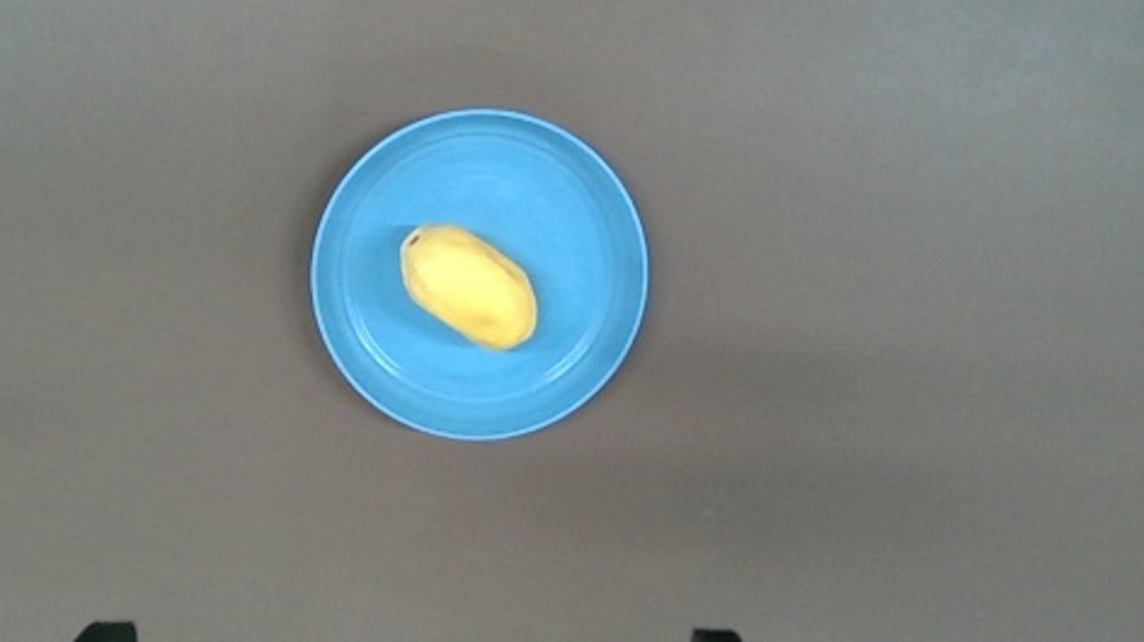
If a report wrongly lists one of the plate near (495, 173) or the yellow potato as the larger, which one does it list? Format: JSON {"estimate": "the yellow potato"}
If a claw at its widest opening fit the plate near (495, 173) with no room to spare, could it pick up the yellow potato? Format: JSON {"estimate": "yes"}
